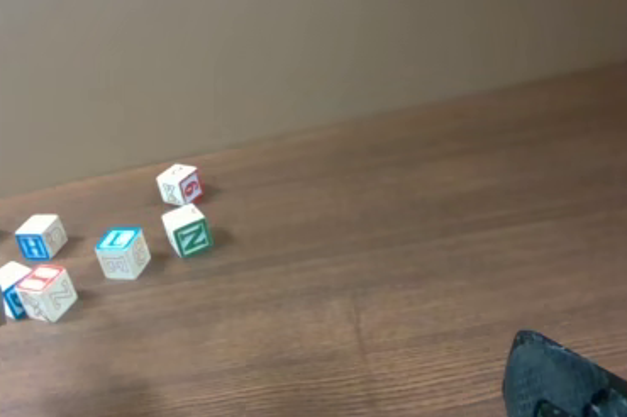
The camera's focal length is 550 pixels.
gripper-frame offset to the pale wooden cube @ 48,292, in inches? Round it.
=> left by 6 inches / down by 8 inches / forward by 10 inches
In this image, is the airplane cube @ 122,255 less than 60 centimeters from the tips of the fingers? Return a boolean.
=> true
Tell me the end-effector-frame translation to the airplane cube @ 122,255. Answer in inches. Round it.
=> left by 4 inches / down by 7 inches / forward by 11 inches
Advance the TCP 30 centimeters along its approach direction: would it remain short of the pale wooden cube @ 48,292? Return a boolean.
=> false
